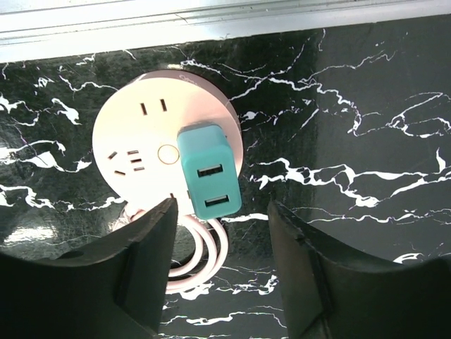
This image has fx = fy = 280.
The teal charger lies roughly 2.9 centimeters from the fingertips.
